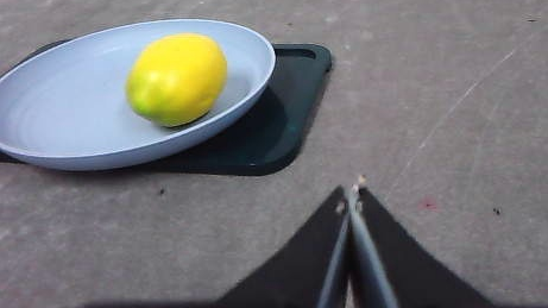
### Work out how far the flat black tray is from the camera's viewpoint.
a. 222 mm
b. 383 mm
b

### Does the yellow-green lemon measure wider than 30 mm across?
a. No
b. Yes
b

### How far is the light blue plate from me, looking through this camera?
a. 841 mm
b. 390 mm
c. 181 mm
b

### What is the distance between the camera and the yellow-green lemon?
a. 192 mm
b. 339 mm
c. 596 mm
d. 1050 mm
b

